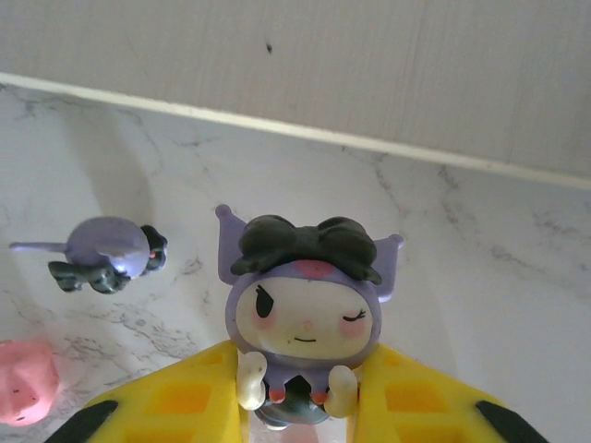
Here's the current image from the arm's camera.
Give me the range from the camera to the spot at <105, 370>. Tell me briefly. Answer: Close to 20.9 cm.
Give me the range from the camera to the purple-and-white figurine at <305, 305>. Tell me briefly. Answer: Close to 7.4 cm.
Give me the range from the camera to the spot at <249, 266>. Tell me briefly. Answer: Close to 7.7 cm.
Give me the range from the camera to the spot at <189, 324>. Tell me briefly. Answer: Close to 20.7 cm.
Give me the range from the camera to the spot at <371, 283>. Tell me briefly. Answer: Close to 8.1 cm.
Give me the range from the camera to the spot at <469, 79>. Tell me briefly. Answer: Close to 13.6 cm.
